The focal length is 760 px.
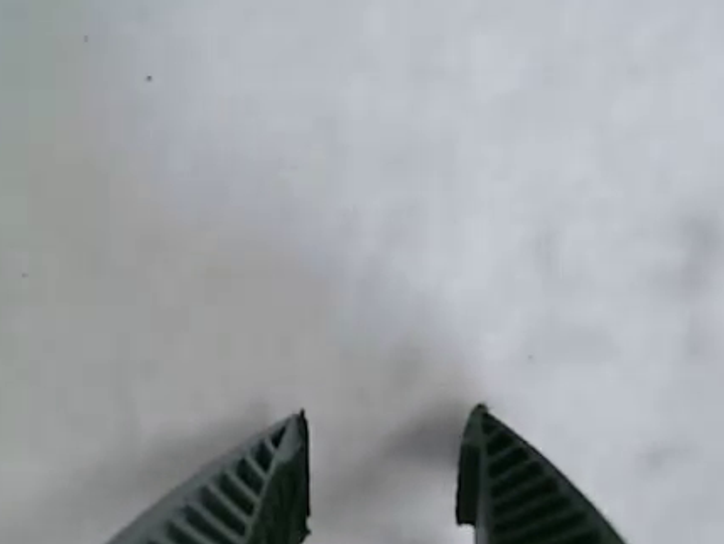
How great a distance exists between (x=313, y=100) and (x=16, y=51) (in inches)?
2.06

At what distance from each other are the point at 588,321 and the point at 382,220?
3.8 centimetres

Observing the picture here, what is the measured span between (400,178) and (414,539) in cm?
6.1

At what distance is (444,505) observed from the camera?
5.07 inches

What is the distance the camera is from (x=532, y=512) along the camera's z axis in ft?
0.315

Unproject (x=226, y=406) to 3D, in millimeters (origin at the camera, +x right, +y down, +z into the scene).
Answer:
(-23, 23, 130)

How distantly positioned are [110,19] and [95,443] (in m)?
0.073

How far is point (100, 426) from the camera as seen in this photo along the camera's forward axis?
0.132 meters

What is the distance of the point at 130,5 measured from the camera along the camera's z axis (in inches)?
5.19

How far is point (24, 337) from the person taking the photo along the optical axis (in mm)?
133

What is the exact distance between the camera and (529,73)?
12.7cm

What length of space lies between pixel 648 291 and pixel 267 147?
0.221 ft

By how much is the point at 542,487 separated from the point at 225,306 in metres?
0.061

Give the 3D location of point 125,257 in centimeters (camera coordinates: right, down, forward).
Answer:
(-4.1, -0.2, 13.1)

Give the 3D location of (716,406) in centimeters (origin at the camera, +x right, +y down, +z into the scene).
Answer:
(5.8, 2.2, 12.5)

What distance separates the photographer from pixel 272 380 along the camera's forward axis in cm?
13.0

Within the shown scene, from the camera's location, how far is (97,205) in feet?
0.432

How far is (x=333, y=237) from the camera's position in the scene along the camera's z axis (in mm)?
129
